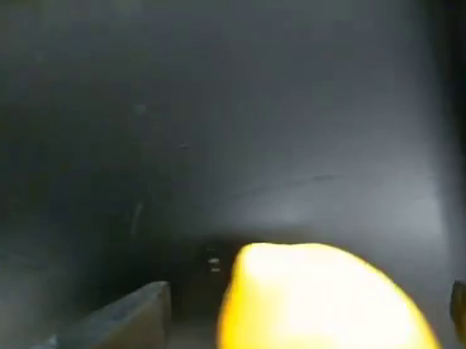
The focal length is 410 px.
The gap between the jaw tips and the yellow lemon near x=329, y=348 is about 1.7 centimetres.
